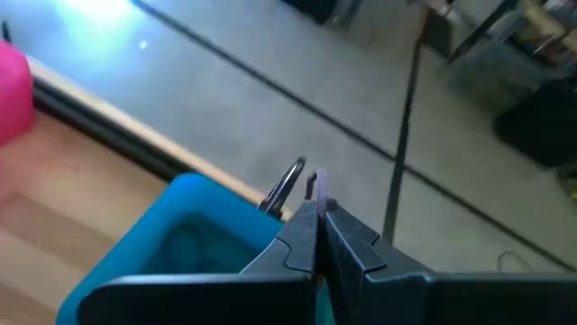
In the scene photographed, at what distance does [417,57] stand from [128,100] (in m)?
2.744

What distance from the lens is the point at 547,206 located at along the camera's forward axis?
2.386 metres

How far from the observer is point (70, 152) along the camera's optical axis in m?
0.263

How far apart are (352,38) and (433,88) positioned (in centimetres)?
89.2

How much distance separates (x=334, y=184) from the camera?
1558 millimetres

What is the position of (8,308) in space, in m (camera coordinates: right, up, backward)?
(-0.189, -0.096, -0.193)

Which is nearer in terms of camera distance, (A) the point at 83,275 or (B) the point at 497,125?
(A) the point at 83,275

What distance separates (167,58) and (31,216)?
5.159 feet

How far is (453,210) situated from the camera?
1854mm

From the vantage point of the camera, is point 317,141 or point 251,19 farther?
point 251,19

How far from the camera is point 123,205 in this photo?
10.11 inches

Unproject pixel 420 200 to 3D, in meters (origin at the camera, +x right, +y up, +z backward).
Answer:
(0.765, -0.227, -1.770)

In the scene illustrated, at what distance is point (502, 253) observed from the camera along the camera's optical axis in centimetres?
182.3

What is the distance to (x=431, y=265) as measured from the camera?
1527 mm

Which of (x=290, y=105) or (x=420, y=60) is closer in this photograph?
(x=290, y=105)

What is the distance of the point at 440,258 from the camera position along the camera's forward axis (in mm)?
1583

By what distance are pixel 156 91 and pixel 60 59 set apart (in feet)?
1.385
